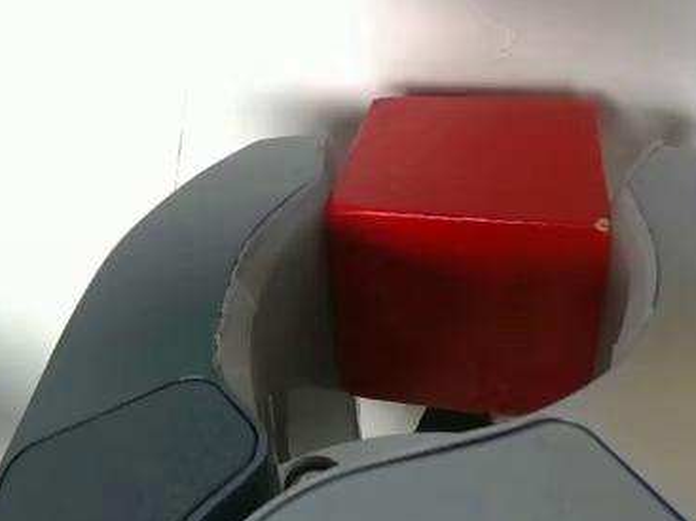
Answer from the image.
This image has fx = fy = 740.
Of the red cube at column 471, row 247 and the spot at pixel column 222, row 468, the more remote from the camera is the red cube at column 471, row 247.
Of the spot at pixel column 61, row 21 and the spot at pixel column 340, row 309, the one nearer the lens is the spot at pixel column 340, row 309.
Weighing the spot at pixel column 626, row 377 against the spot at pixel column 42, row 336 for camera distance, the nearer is the spot at pixel column 626, row 377.
